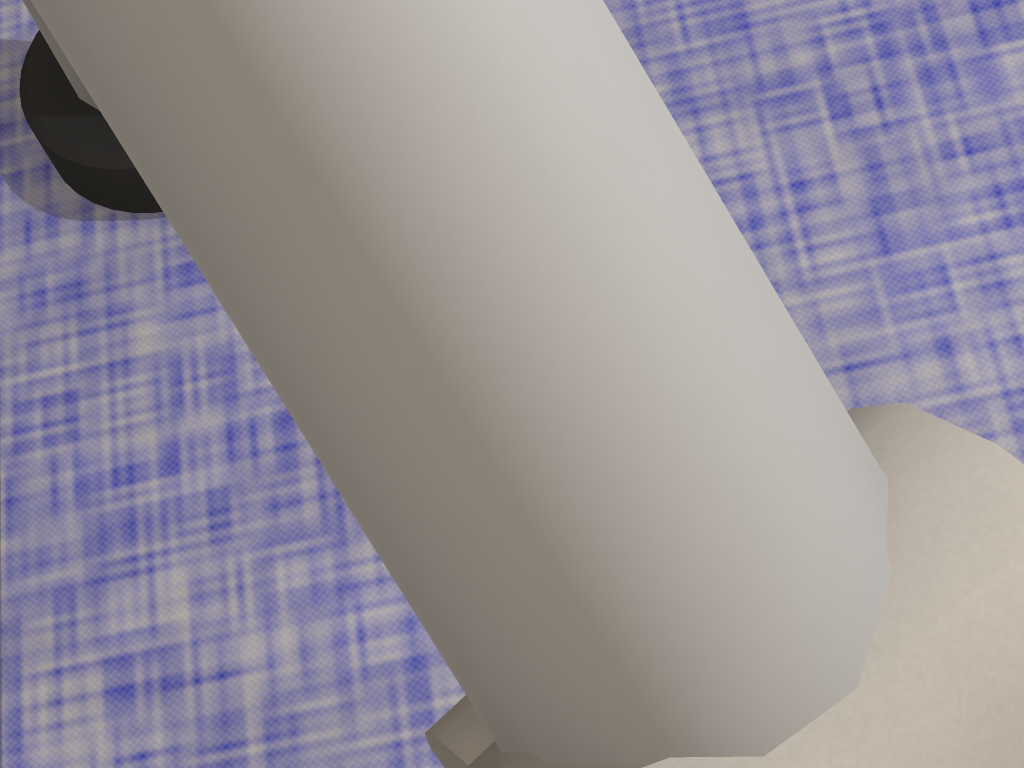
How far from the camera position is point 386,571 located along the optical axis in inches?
28.28

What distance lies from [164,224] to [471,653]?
585 millimetres

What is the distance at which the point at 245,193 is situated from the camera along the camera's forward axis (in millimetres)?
233

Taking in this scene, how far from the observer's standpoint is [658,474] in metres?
0.23

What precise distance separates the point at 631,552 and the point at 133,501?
0.54 metres

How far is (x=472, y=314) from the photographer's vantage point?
229 millimetres

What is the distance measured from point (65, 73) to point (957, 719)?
24.04 inches

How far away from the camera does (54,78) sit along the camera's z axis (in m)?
0.81

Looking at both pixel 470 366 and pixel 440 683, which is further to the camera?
pixel 440 683

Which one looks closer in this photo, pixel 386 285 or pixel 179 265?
pixel 386 285

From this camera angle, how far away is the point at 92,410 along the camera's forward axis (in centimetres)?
77.4

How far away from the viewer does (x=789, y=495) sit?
23.7 centimetres

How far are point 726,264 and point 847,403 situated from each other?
482mm

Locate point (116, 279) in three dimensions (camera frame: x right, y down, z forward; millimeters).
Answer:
(-142, -37, 802)

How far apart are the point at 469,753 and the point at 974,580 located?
0.29 m

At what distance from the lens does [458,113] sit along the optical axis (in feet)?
0.75

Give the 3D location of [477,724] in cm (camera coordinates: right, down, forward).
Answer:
(-0.8, 8.0, 52.8)

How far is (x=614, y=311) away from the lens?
0.757 feet

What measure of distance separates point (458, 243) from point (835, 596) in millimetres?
55

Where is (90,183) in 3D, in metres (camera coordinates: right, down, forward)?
(-0.151, -0.072, 0.803)

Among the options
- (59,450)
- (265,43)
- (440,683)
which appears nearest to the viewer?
(265,43)

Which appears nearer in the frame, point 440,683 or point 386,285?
point 386,285

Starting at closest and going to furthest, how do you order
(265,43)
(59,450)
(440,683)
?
1. (265,43)
2. (440,683)
3. (59,450)
